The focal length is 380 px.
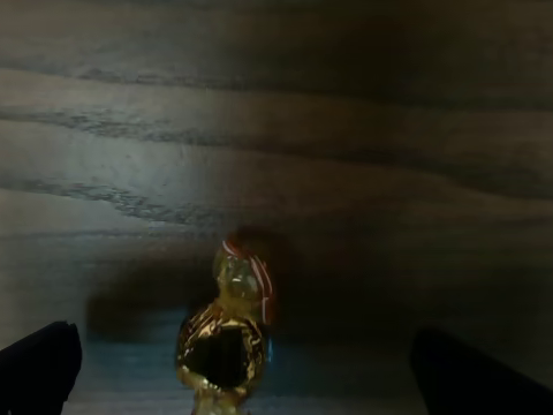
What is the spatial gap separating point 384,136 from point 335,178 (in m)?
0.015

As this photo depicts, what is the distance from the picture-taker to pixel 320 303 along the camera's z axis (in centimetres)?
10.3

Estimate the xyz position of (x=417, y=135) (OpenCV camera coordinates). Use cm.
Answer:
(3.5, -1.8, 9.6)

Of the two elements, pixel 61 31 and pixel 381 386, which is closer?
pixel 61 31

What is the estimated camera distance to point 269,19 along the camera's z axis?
3.52 inches

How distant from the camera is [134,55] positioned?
0.294 ft

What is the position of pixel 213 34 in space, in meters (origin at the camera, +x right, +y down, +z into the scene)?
(-0.015, -0.042, 0.090)

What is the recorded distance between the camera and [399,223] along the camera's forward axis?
0.327ft

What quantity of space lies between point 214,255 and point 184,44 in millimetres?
53

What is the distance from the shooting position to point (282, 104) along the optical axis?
9.3 centimetres

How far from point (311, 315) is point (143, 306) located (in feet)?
0.151

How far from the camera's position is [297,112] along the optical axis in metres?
0.093

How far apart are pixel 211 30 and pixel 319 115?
0.108 ft

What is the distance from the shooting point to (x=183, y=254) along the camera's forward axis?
0.099 m

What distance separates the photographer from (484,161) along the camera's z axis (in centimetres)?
9.8

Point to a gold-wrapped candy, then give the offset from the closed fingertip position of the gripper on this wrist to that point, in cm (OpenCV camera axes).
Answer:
(226, 330), offset (-0.5, -0.2, -1.0)
